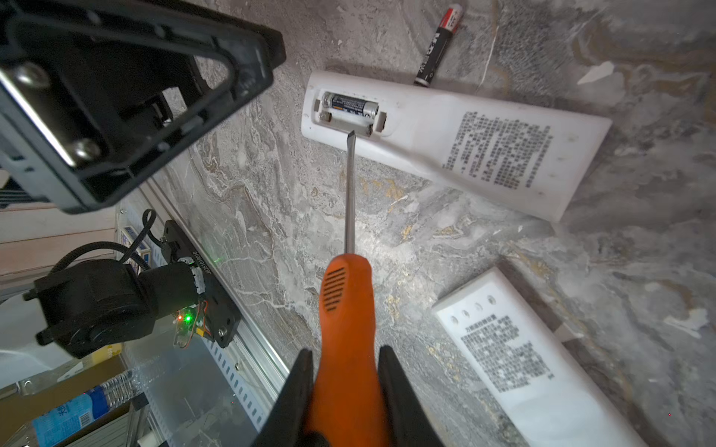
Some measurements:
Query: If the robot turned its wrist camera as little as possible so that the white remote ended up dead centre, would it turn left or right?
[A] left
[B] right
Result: [B] right
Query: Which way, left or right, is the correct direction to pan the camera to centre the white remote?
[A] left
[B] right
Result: [B] right
